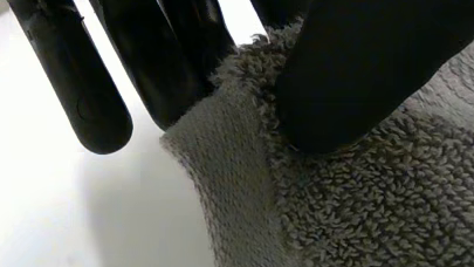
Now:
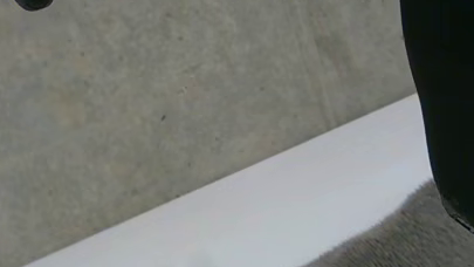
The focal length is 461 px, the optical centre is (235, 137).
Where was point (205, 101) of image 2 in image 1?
out of view
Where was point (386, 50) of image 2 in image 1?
out of view
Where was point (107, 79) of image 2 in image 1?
out of view
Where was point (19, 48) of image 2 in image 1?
out of view
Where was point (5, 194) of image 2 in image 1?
out of view
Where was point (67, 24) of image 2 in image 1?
out of view
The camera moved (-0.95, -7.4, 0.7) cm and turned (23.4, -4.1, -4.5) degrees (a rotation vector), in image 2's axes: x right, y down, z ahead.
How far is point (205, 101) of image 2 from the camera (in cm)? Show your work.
Same point in image 1: out of view, so can't triangulate
Estimated depth ≈ 57.4 cm
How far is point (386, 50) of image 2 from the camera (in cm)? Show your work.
Same point in image 1: out of view, so can't triangulate
Estimated depth ≈ 63.3 cm
